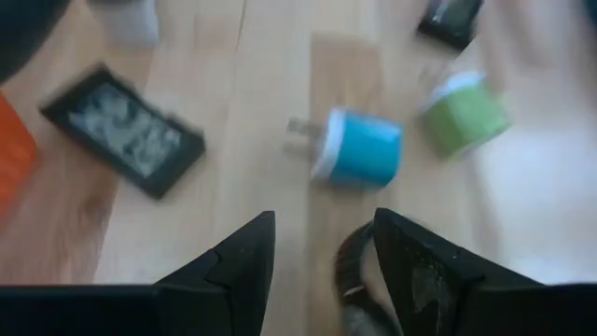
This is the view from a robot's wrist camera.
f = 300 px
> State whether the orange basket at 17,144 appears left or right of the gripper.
I'd say left.
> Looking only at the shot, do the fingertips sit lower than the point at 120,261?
No.
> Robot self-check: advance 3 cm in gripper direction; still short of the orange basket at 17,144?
No
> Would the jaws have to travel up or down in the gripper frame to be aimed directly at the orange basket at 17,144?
Move up.
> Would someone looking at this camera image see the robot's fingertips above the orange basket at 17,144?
No.
